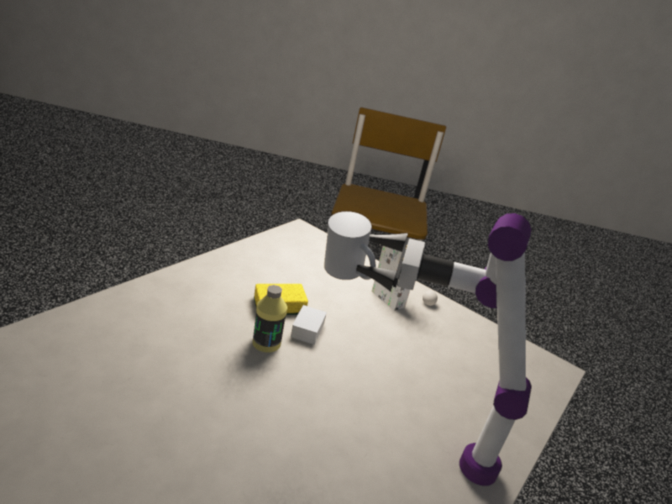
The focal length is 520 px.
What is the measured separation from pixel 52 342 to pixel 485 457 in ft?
2.720

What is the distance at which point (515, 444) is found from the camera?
0.990 m

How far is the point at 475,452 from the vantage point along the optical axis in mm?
892

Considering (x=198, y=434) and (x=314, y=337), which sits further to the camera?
(x=314, y=337)

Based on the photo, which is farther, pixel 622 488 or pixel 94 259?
pixel 94 259

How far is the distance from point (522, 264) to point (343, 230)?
270 millimetres

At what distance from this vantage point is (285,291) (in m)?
1.226

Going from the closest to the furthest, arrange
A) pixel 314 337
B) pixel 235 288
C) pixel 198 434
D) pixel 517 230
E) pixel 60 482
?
pixel 517 230 < pixel 60 482 < pixel 198 434 < pixel 314 337 < pixel 235 288

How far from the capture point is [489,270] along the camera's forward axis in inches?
30.75

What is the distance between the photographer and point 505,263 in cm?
73.5

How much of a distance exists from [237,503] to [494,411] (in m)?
0.429

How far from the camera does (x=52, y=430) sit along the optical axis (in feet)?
2.741

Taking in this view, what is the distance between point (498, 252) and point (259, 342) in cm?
55.8

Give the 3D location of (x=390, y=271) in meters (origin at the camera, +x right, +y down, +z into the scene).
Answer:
(0.084, 0.030, 0.801)

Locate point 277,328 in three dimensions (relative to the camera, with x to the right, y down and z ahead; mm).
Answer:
(-120, 158, 1065)

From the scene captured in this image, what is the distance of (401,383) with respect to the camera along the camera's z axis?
3.546 ft

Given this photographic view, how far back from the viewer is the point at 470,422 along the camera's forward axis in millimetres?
1021
